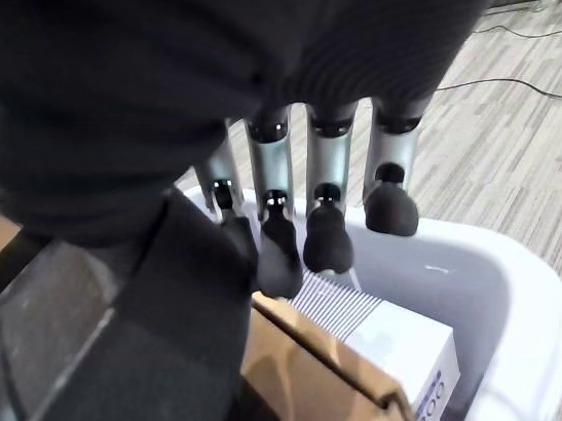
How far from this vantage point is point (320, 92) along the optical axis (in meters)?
0.08

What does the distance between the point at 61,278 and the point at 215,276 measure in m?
0.06

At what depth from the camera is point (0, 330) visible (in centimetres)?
12.1

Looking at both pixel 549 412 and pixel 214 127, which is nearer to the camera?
pixel 214 127

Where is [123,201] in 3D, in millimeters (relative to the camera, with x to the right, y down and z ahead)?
(-33, -2, 69)

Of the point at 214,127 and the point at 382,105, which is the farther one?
the point at 382,105

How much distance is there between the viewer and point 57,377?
8.2 cm

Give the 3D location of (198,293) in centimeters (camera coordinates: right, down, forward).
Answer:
(-2.3, 2.3, 8.9)

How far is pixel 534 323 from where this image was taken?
188mm

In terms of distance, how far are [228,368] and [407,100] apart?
0.304 ft

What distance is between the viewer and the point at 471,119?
1270 mm

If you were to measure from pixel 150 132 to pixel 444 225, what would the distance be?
25.0cm

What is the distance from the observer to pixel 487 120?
1.23m

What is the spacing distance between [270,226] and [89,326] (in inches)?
2.40

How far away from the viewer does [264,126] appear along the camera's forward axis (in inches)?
4.04

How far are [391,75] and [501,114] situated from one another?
4.668 ft

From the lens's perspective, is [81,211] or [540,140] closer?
[81,211]

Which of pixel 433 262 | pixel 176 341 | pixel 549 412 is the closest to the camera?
pixel 176 341

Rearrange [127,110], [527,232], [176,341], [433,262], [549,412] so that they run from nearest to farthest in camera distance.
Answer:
1. [127,110]
2. [176,341]
3. [549,412]
4. [433,262]
5. [527,232]

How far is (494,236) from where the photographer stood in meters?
0.23

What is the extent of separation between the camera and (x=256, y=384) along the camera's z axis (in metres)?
0.15

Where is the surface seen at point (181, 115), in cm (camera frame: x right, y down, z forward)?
(-1.9, -1.8, 6.3)

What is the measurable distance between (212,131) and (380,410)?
132 millimetres
